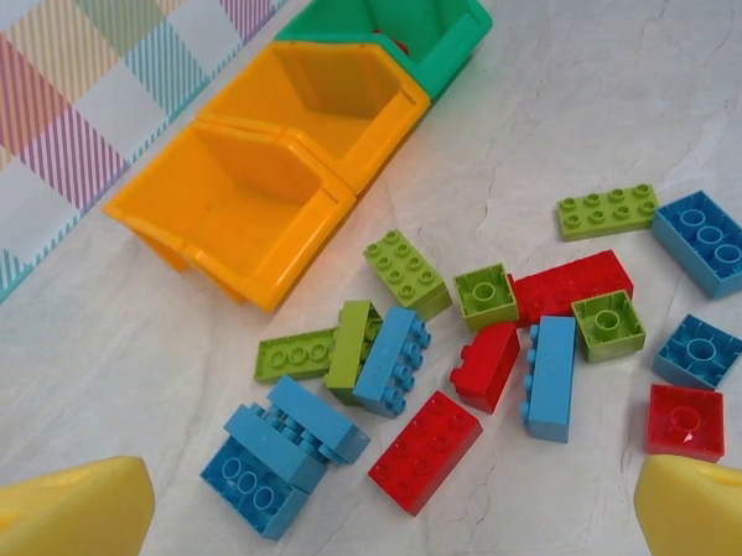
In OpenGL-style texture coordinates with v = 0 at the bottom of the image, which has the greater v, the lime brick seen at (626,209) or the blue brick seen at (551,358)? -> the lime brick
Which way would a fan aimed from the blue lego seen at (716,253) at the blue brick seen at (551,358) push the air, left or right as seen by the camera? -> left
Would the lime brick seen at (626,209) be cut away before the middle if you cropped the photo bit by bit from its left side? -> no
